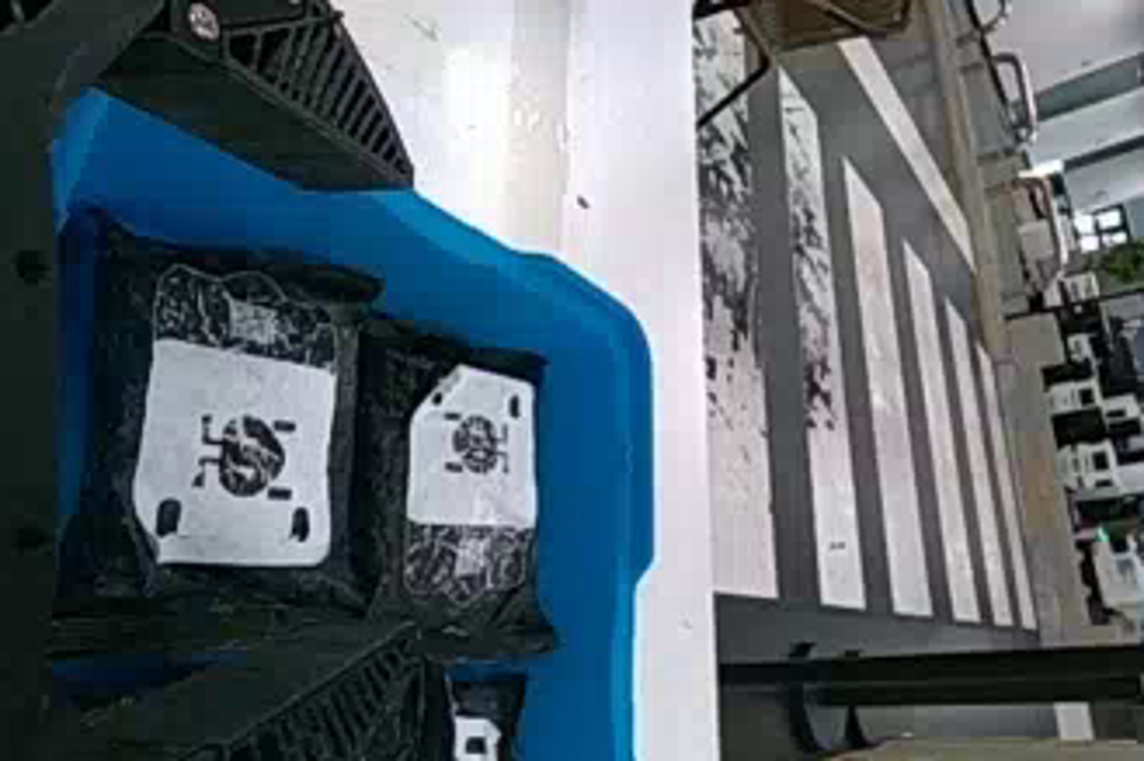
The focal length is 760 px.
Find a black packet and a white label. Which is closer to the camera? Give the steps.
Black packet: at (446, 411), depth ≈ 30.2 cm
White label: at (231, 495), depth ≈ 22.7 cm
Depths: 22.7 < 30.2
Answer: white label
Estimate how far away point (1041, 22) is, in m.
6.747
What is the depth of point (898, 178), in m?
4.832
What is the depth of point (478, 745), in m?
0.295
